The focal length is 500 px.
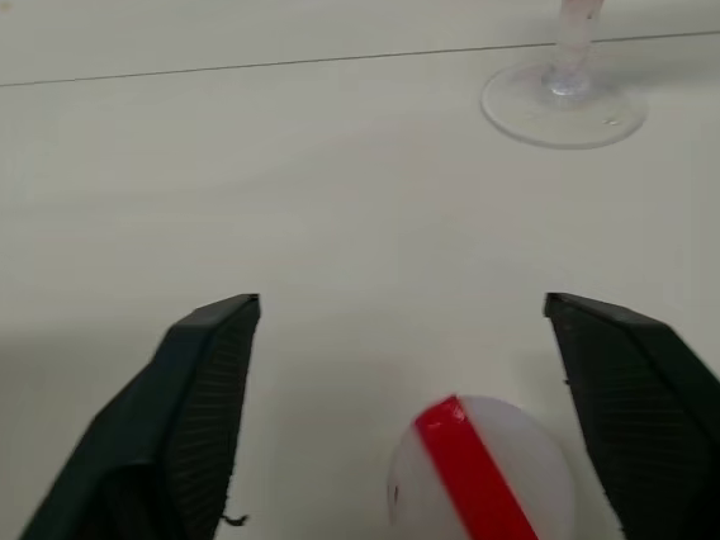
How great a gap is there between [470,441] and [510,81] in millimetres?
217

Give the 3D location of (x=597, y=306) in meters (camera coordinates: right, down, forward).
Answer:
(0.043, 0.007, 0.091)

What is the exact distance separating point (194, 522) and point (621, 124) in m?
0.25

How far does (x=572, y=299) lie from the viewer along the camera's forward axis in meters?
0.10

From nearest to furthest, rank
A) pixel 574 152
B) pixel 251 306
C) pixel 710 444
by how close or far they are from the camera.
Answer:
1. pixel 710 444
2. pixel 251 306
3. pixel 574 152

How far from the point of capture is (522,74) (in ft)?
0.90

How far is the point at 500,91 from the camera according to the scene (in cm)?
26.5

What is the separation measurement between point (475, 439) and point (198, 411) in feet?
0.24

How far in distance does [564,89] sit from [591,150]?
49 millimetres

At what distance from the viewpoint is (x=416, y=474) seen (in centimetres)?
11.8

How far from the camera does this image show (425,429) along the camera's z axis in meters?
0.12

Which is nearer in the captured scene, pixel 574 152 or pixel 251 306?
pixel 251 306

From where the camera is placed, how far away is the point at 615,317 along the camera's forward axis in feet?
0.26

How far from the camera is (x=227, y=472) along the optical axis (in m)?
0.08

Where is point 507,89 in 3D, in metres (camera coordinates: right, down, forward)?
(0.079, -0.097, 0.266)

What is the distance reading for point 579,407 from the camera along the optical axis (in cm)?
9.2

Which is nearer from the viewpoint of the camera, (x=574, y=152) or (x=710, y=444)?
(x=710, y=444)

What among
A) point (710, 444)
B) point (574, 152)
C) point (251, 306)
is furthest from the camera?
point (574, 152)

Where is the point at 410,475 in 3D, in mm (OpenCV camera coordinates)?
(12, 49, 119)

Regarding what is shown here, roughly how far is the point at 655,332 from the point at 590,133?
190 mm

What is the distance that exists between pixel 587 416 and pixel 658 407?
0.072ft

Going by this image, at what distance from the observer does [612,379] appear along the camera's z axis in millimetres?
79
